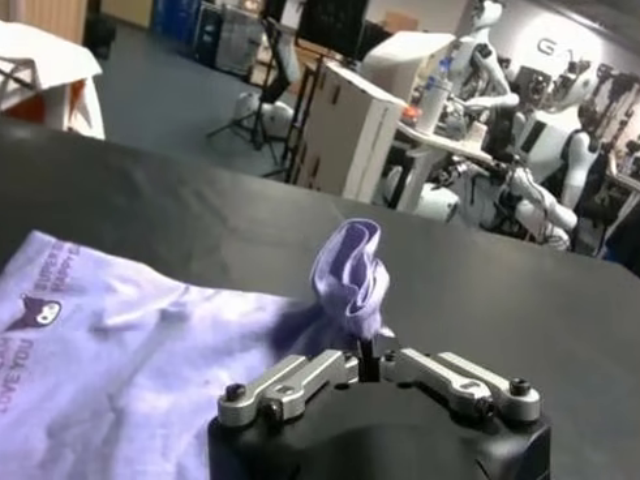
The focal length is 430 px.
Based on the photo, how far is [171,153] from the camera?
2810mm

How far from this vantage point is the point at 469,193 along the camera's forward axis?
4169 millimetres

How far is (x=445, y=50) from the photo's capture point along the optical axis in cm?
230.3

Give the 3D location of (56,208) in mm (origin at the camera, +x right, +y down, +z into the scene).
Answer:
(-243, -30, 409)

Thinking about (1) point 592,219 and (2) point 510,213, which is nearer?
(2) point 510,213

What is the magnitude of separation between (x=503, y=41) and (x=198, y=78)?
4692 millimetres

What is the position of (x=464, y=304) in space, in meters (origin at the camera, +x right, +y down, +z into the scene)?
(0.170, 0.075, 0.491)

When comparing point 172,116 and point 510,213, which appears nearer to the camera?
point 510,213

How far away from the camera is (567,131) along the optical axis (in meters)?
1.85

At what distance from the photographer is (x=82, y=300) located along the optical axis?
0.30m

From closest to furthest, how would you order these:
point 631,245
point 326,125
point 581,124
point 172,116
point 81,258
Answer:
point 81,258 < point 326,125 < point 581,124 < point 631,245 < point 172,116

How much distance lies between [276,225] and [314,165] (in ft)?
4.24

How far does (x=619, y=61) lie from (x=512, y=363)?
24.142 ft

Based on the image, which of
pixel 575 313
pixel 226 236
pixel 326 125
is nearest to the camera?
pixel 226 236

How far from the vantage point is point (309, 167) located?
1.83 meters

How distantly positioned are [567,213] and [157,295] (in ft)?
6.54

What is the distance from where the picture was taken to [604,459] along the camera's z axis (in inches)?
13.06

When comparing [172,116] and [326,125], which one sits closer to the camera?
[326,125]

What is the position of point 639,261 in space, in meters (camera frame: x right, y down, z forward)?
(2.186, 0.146, 2.773)

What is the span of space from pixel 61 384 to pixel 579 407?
16.44 inches

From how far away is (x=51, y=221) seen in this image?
0.39 m

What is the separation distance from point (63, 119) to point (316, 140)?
968mm

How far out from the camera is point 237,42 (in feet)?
18.48
